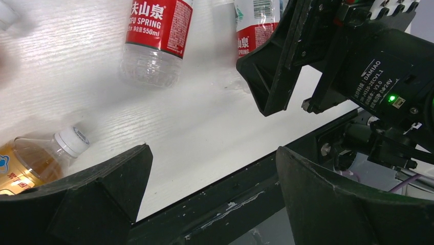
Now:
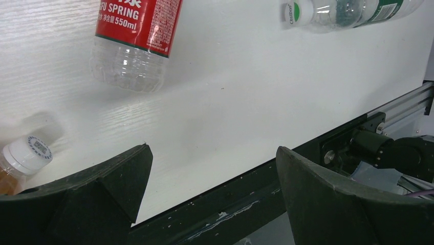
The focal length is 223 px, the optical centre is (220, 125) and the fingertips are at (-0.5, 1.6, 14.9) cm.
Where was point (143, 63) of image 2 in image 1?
[164, 62]
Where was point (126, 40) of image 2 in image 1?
[151, 45]
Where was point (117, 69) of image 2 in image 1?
[144, 67]
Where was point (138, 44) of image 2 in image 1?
[161, 47]
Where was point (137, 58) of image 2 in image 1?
[160, 59]
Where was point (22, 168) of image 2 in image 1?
[70, 151]
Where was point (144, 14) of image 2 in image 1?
[164, 24]
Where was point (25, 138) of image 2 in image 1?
[71, 127]
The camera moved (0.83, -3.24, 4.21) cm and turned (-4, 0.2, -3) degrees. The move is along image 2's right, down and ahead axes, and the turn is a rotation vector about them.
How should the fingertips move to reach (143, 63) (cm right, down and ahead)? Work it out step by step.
Match in image 1: (164, 62)
Lens distortion: small
With the camera's turn undone = (164, 62) rotated by (4, -0.2, 3) degrees = (166, 42)
Shift in x = 166 - 143 = 23 px
Pixels from centre = 166 - 220 = -54 px
Depth = (focal length · move right - pixels from centre · move ahead) / shift = (223 · 0.83 - (-54) · 4.21) / 23 = (185.09 - (-227.34)) / 23 = 412.43 / 23 = 17.9 cm
Right of the camera = (x - centre x) · depth / focal length = (143 - 220) · 17.9 / 223 = -6.2 cm
Down from the camera = (y - centre y) · depth / focal length = (63 - 125) · 17.9 / 223 = -5.0 cm
Offset = (right, down, depth) - fingertips = (-6.2, -5.0, 17.9) - (-0.5, 1.6, 14.9) = (-5.7, -6.6, 3.0) cm
Between the fingers? no
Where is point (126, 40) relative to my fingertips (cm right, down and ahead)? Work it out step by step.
Match in image 1: (151, 45)
Lens distortion: small
With the camera's turn undone = (151, 45) rotated by (4, -0.2, 3) degrees = (153, 23)
Shift in x = 153 - 126 = 27 px
Pixels from centre = 153 - 220 = -67 px
Depth = (focal length · move right - pixels from centre · move ahead) / shift = (223 · 0.83 - (-67) · 4.21) / 27 = (185.09 - (-282.07)) / 27 = 467.16 / 27 = 17.3 cm
Right of the camera = (x - centre x) · depth / focal length = (126 - 220) · 17.3 / 223 = -7.3 cm
Down from the camera = (y - centre y) · depth / focal length = (40 - 125) · 17.3 / 223 = -6.6 cm
Offset = (right, down, depth) - fingertips = (-7.3, -6.6, 17.3) - (-0.5, 1.6, 14.9) = (-6.8, -8.2, 2.4) cm
Between the fingers? no
